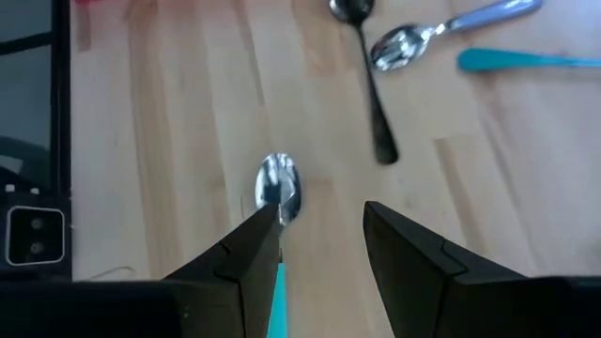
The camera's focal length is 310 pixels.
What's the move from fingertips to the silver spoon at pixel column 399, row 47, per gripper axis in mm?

76 mm to the right; 60 mm up; 187 mm forward.

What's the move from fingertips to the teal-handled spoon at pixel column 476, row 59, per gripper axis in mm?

141 mm to the right; 51 mm up; 180 mm forward.

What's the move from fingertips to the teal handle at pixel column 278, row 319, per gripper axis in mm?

25 mm to the left; 124 mm down; 71 mm forward.

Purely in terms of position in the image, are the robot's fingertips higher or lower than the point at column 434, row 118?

Lower.

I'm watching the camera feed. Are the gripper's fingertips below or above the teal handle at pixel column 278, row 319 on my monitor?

Above.

